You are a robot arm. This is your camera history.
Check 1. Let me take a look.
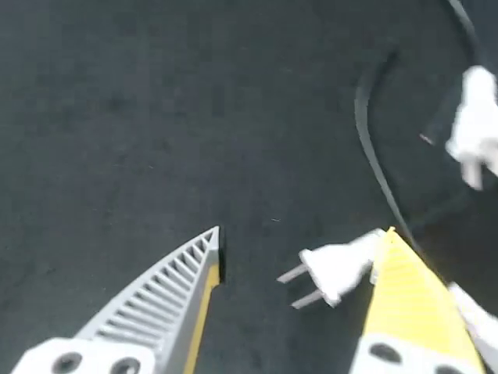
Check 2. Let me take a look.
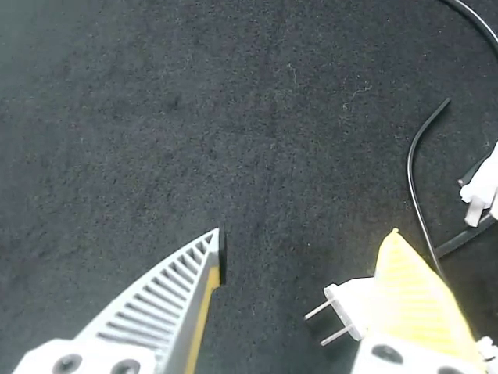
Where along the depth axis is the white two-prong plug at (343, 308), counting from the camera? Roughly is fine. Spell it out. One hundred fifty millimetres
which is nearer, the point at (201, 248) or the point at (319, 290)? The point at (201, 248)
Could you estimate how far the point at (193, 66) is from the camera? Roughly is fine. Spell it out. Two hundred thirty-two millimetres
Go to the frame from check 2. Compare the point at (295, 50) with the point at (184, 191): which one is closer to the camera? The point at (184, 191)
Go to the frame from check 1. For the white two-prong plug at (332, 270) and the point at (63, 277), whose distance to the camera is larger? The point at (63, 277)
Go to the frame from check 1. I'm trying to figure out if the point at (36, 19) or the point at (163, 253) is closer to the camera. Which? The point at (163, 253)
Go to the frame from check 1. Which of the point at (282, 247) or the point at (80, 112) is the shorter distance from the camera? The point at (282, 247)
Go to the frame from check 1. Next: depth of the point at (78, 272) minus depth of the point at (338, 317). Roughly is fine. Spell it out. Twenty-nine millimetres
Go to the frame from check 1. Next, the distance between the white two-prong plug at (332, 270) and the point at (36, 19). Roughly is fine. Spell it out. Two hundred sixty-two millimetres
